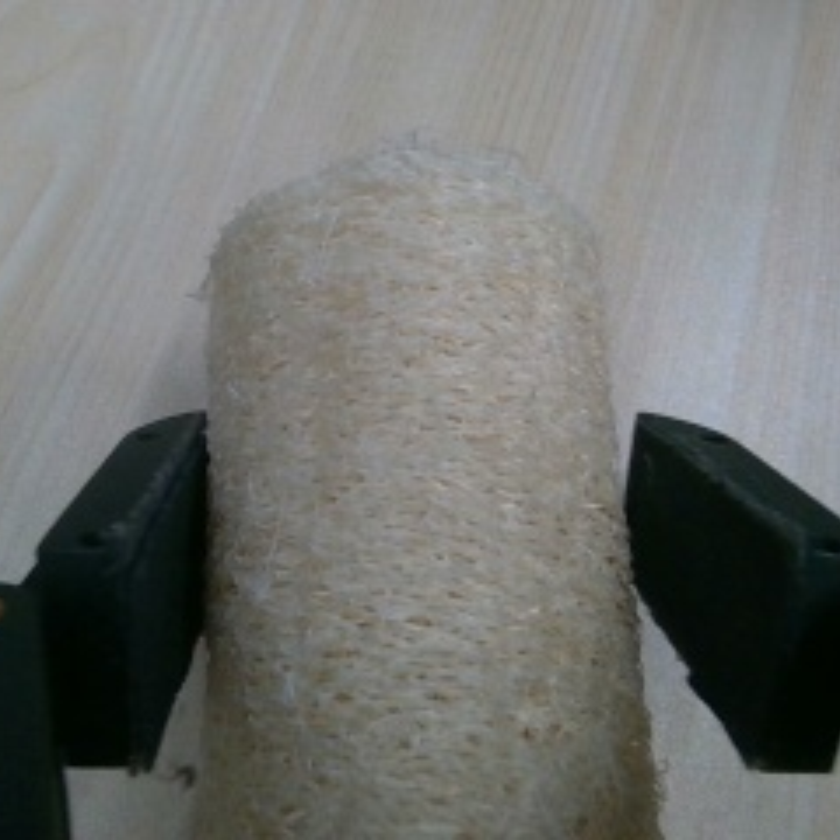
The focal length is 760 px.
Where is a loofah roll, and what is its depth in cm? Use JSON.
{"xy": [421, 708], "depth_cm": 6.4}
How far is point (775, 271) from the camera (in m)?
0.13
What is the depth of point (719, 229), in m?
0.13
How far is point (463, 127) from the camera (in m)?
0.14
